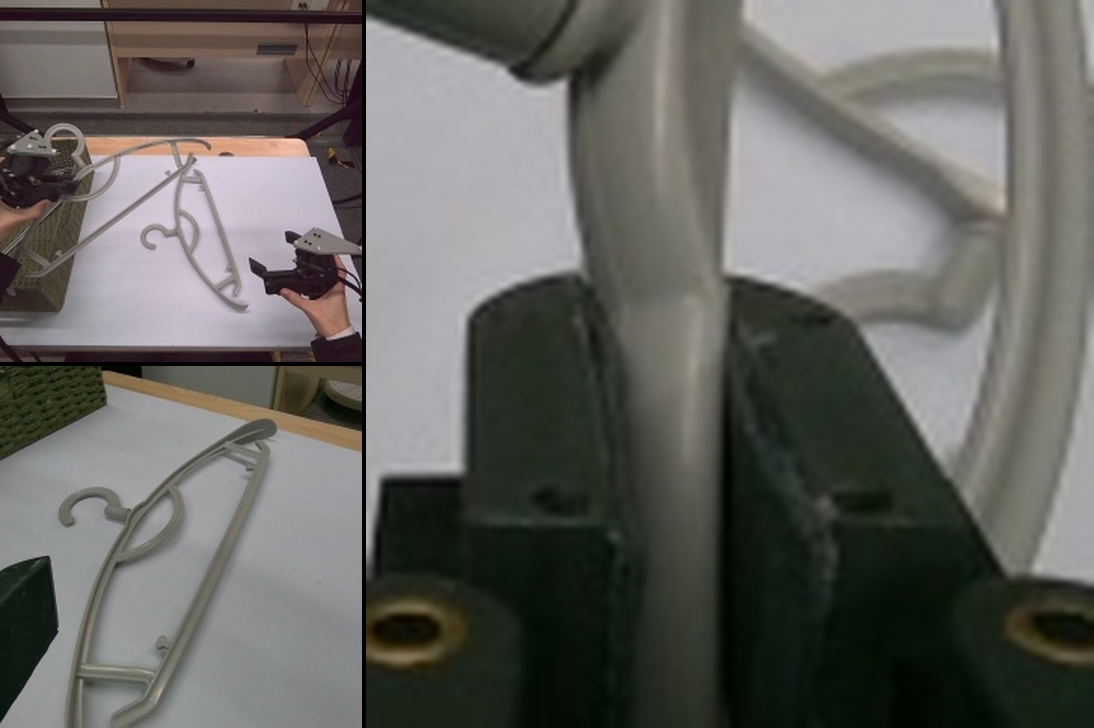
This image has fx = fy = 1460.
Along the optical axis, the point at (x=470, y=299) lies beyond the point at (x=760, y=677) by 11.3 in.
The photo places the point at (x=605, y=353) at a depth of 3.8 in.
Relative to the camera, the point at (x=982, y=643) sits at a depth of 3.0 in.
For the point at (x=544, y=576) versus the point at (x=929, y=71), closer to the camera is the point at (x=544, y=576).
